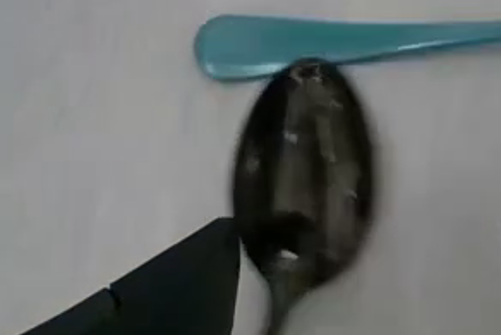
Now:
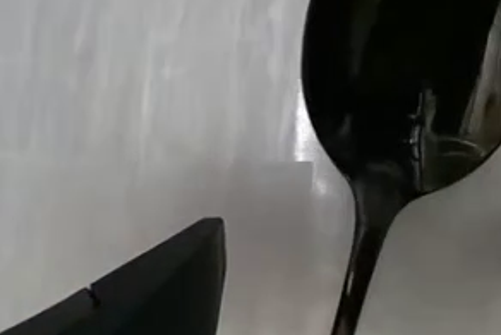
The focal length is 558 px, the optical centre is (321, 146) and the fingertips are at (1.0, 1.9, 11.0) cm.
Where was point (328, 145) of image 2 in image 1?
[249, 251]
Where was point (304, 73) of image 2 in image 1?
[230, 195]
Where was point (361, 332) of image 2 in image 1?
out of view
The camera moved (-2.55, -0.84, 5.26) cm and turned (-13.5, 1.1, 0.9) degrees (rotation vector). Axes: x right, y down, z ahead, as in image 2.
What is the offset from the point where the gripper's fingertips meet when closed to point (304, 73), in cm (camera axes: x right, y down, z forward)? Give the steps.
Same point in image 1: (230, 195)
Lens distortion: small
With the camera's turn undone = (230, 195) rotated by (13.5, -1.1, -0.9) degrees = (218, 64)
Parallax in x = 218 - 304 = -86 px
Pixels from centre = 218 - 321 = -103 px
Depth = (focal length * move right - pixels from centre * move ahead) / parallax = (558 * (-2.55) - (-103) * 5.26) / (-86) = (-1422.9 - (-541.78)) / (-86) = -881.12 / (-86) = 10.2 cm
Right of the camera = (x - centre x) * depth / focal length = (304 - 321) * 10.2 / 558 = -0.3 cm
Down from the camera = (y - centre y) * depth / focal length = (73 - 146) * 10.2 / 558 = -1.3 cm
Offset = (right, down, depth) - fingertips = (-0.3, -1.3, 10.2) - (1.0, 1.9, 11.0) = (-1.3, -3.2, -0.8) cm
Would the fingertips close on that exact spot? no
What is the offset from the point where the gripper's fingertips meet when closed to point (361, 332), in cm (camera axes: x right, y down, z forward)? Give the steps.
Same point in image 1: out of view, so can't triangulate
Estimated depth ~ 10.5 cm
Right of the camera = (x - centre x) * depth / focal length = (361 - 321) * 10.5 / 558 = 0.8 cm
Down from the camera = (y - centre y) * depth / focal length = (332 - 146) * 10.5 / 558 = 3.5 cm
Offset = (right, down, depth) - fingertips = (0.8, 3.5, 10.5) - (1.0, 1.9, 11.0) = (-0.2, 1.6, -0.5) cm
Would the fingertips close on that exact spot? maybe
